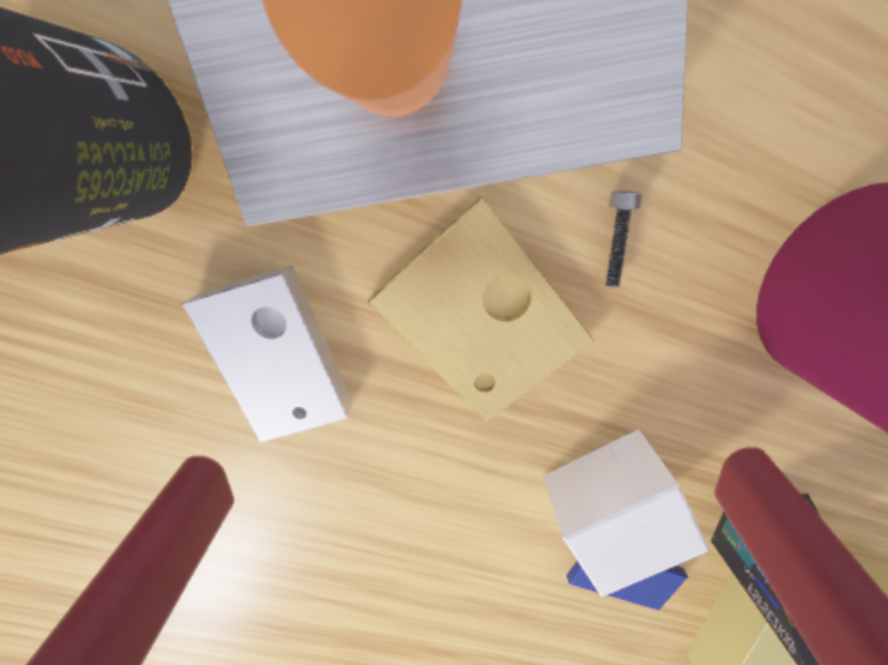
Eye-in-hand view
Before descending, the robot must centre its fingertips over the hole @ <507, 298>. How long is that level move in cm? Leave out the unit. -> 2
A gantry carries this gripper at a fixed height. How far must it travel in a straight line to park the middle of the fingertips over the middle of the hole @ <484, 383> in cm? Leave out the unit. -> 3
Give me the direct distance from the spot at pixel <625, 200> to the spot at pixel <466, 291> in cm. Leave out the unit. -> 6
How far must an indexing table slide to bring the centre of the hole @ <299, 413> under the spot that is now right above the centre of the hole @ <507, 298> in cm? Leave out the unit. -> 10
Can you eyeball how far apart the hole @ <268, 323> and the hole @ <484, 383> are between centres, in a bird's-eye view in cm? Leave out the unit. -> 9
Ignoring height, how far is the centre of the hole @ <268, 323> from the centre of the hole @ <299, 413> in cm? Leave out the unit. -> 4
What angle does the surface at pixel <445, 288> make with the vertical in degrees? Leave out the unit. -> 90
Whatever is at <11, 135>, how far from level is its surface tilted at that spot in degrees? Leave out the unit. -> 90
